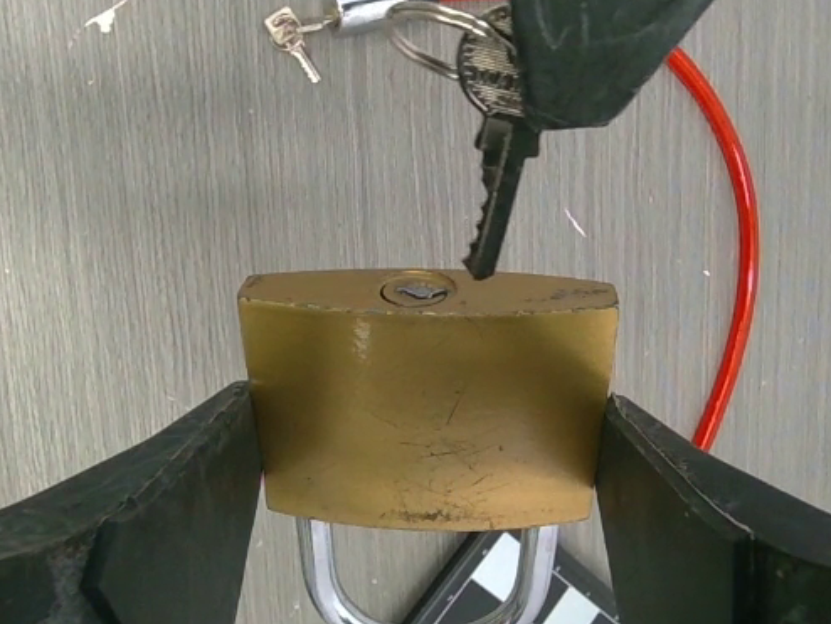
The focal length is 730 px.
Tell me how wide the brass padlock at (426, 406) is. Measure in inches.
2.6 in
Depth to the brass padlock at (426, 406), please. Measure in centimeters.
13.0 cm
